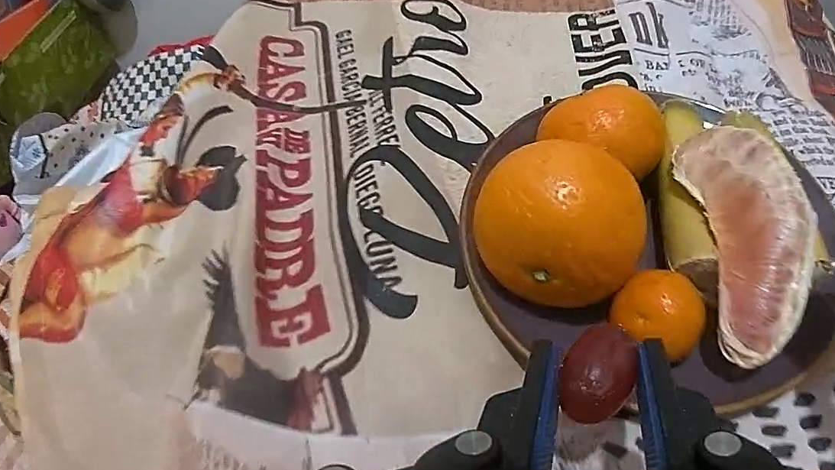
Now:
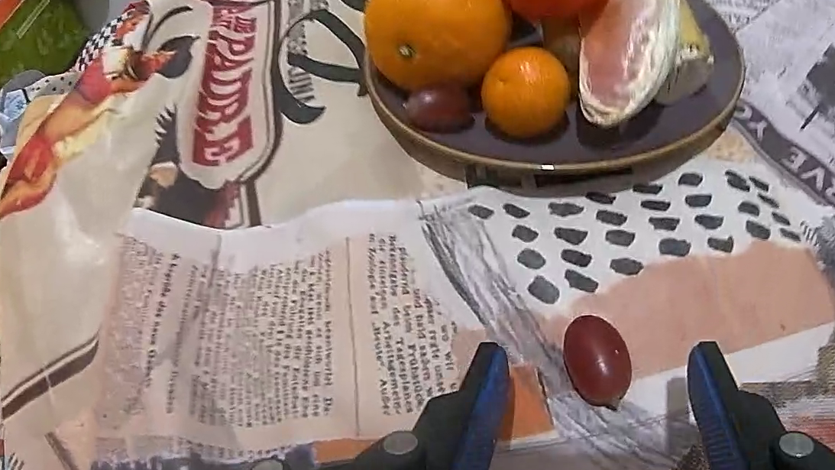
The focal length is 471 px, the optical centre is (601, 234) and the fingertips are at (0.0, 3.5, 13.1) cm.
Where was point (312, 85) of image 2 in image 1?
[395, 261]
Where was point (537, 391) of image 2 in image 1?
out of view
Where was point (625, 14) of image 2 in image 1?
[766, 239]
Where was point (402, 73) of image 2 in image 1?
[525, 289]
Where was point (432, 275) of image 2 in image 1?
out of view
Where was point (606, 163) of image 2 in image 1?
[741, 403]
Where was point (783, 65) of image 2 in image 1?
out of view
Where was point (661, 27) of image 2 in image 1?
[805, 259]
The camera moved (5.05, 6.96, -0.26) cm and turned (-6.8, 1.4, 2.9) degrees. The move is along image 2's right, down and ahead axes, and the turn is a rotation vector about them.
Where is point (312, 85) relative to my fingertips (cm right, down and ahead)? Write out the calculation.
In image 1: (395, 261)
Lens distortion: too large to triangulate
Depth ~ 20.0 cm
Right of the camera ~ -14.9 cm
Down from the camera ~ -7.6 cm
Offset = (right, down, depth) - fingertips = (-14.9, -7.6, 20.0) - (0.0, 3.5, 13.1) = (-14.9, -11.1, 6.9) cm
Between the fingers? no
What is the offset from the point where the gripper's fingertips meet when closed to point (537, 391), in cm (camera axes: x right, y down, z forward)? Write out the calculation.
In image 1: out of view, so can't triangulate
Depth ~ 14.2 cm
Right of the camera ~ -2.0 cm
Down from the camera ~ 5.0 cm
Offset = (right, down, depth) - fingertips = (-2.0, 5.0, 14.2) - (0.0, 3.5, 13.1) = (-2.0, 1.5, 1.1) cm
Between the fingers? maybe
